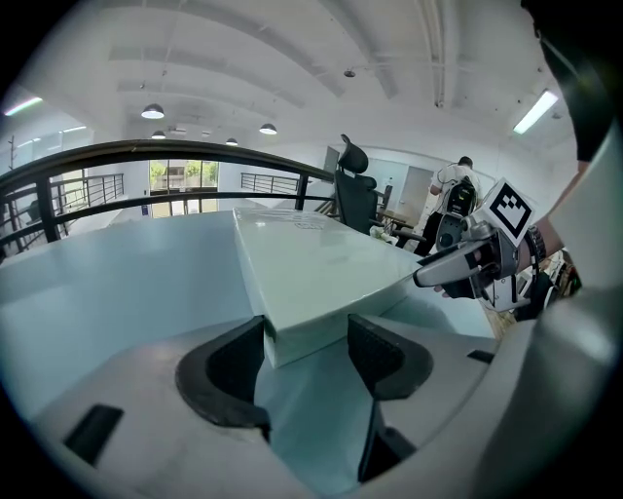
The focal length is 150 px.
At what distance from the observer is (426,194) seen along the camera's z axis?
159.09 inches

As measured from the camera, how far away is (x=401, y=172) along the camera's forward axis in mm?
4360

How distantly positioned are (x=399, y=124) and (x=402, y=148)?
65.8cm

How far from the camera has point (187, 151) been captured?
1.455 ft

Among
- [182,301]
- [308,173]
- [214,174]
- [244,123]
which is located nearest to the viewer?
[182,301]

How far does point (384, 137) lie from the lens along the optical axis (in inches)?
115.50

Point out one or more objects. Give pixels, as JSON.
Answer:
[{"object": "dark curved railing", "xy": [145, 152]}]

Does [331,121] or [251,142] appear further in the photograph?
[251,142]

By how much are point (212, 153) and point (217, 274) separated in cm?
63.2

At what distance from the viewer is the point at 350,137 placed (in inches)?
135.45

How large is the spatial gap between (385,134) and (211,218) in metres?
4.27

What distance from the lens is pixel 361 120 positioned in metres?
3.11

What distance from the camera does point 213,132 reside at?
4.38 meters

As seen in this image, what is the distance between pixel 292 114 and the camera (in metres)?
4.30

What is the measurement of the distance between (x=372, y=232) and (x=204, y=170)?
792.0 cm

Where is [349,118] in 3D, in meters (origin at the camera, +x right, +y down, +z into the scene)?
(1.167, -3.588, 3.276)

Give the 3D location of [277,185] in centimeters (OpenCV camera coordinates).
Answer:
(-125.9, -250.5, 576.5)

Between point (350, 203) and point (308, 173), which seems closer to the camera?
point (350, 203)
